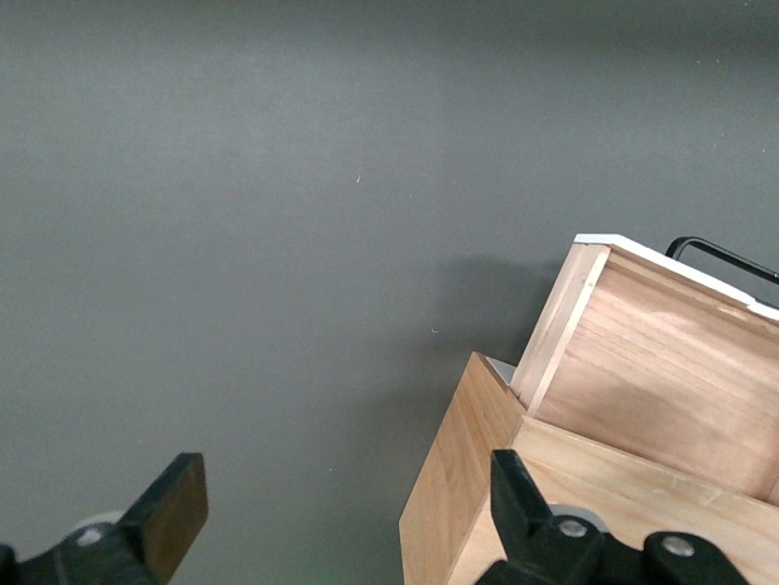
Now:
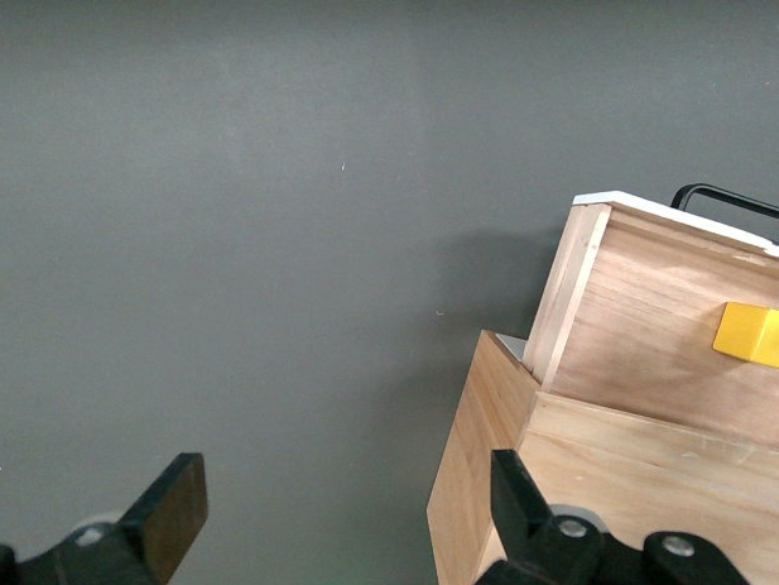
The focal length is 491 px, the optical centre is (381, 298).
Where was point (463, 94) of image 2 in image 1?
[481, 124]
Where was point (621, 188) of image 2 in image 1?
[621, 233]
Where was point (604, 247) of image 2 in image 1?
[599, 285]
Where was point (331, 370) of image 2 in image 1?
[322, 375]
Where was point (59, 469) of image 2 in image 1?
[40, 443]
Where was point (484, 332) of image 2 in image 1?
[474, 354]
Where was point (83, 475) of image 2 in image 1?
[63, 452]
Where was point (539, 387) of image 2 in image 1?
[525, 411]
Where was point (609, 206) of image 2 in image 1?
[608, 248]
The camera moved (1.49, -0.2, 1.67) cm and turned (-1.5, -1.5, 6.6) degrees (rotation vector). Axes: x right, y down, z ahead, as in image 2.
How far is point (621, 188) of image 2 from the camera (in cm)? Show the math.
Match in image 1: (621, 233)
Lens distortion: small
Without the rotation = (621, 233) rotated by (1.5, 1.5, -6.6) degrees = (628, 191)
Parallax in x = 628 - 621 = 7 px, too small to triangulate
Depth by eye ≈ 56.7 cm
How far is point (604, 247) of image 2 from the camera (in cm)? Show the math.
Match in image 1: (599, 285)
Lens distortion: small
Without the rotation = (599, 285) rotated by (1.5, 1.5, -6.6) degrees = (611, 246)
Parallax in x = 611 - 604 = 7 px, too small to triangulate
Depth by eye ≈ 46.4 cm
